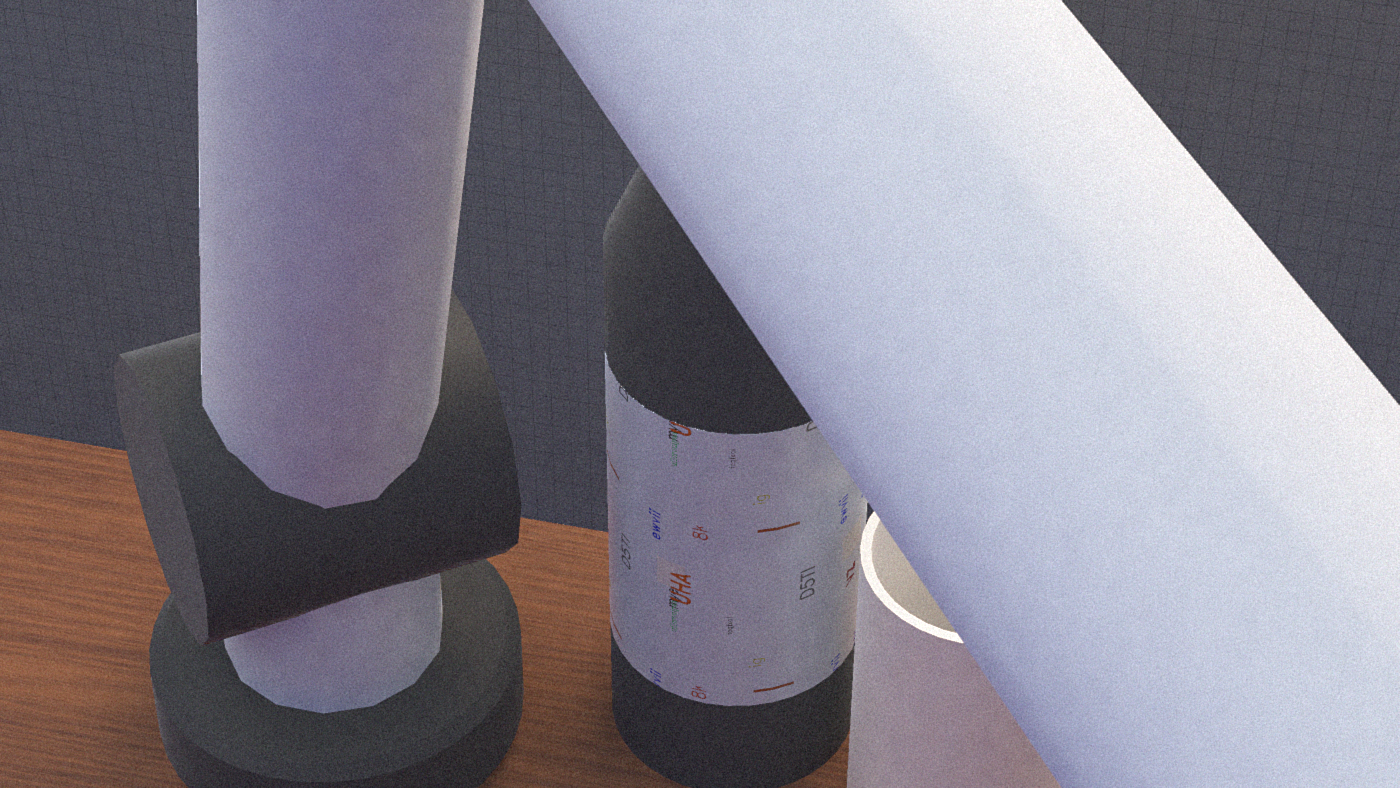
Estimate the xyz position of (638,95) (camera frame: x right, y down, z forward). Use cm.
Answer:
(-0.9, -4.4, 47.2)

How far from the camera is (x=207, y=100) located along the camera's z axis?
742 millimetres

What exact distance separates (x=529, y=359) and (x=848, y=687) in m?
0.38

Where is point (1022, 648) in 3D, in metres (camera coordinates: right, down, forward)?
(0.041, 0.033, 0.407)

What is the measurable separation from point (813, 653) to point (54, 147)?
0.50m

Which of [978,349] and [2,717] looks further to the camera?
[2,717]

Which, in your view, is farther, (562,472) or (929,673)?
(562,472)

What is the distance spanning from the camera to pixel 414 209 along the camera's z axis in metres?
0.76

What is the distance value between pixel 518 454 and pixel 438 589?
1.294ft

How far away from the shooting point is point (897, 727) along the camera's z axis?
89.2 cm

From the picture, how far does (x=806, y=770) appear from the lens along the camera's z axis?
965 mm

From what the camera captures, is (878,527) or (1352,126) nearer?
(878,527)

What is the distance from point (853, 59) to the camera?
44.3 cm

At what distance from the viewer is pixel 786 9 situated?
17.76 inches

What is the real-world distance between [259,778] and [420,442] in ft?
0.41

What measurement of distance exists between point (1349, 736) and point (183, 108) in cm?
94.2

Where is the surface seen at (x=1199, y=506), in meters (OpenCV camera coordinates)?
(0.062, 0.014, 0.392)

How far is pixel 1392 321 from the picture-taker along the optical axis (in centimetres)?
119.0

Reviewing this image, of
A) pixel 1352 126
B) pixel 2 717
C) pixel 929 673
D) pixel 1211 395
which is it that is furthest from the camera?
pixel 1352 126

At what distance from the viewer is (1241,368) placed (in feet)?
1.32

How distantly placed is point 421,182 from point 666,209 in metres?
0.10

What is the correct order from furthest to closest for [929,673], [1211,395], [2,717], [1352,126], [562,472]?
[562,472] > [1352,126] > [2,717] > [929,673] > [1211,395]

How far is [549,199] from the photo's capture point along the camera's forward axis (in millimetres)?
1245
